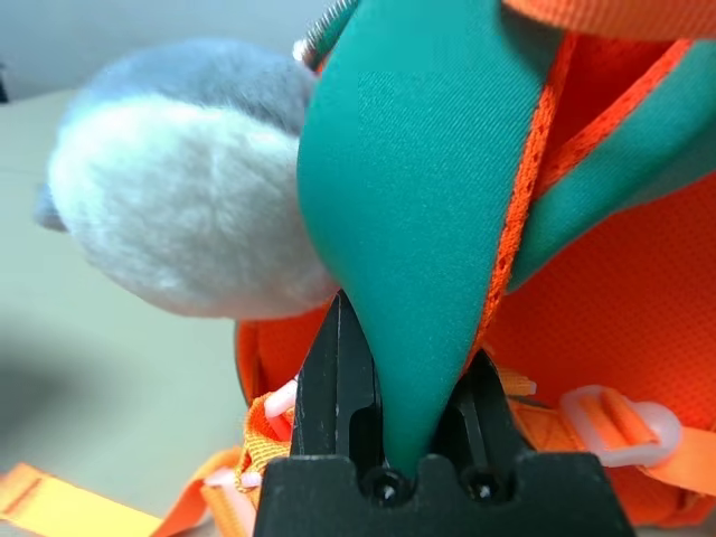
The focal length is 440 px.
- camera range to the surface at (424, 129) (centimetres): 8
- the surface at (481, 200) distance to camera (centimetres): 8
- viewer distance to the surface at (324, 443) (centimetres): 8
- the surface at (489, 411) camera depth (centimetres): 8
